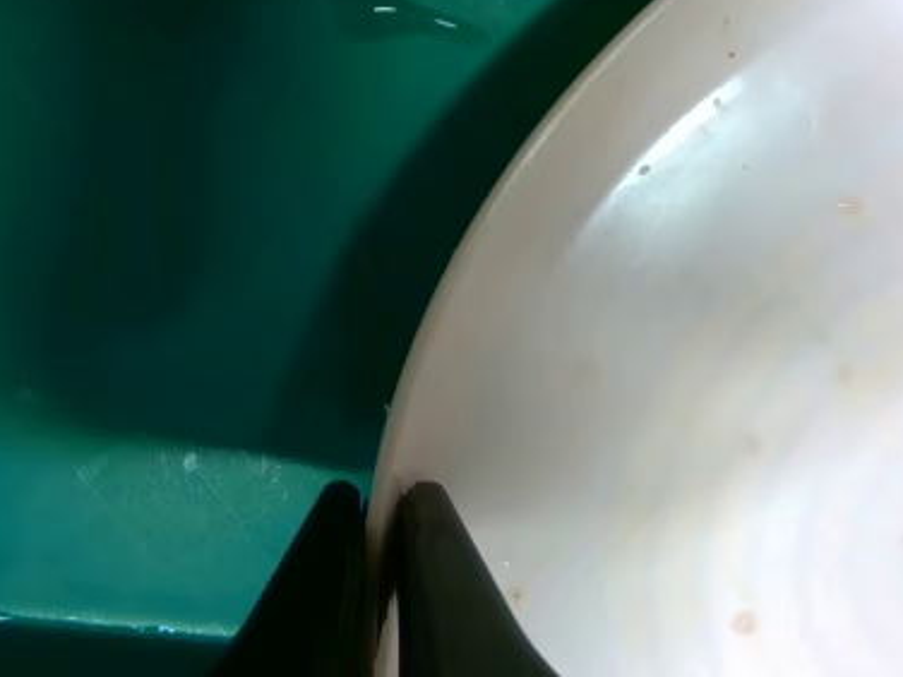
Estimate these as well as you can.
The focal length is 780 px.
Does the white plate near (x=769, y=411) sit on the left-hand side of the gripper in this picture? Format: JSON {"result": false}
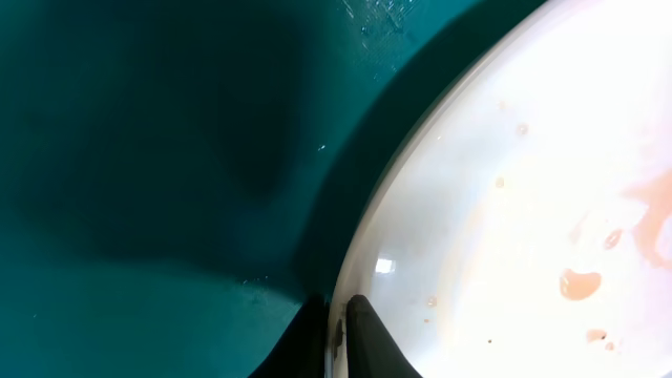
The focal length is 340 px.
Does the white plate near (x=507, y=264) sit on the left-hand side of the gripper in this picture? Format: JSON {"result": false}
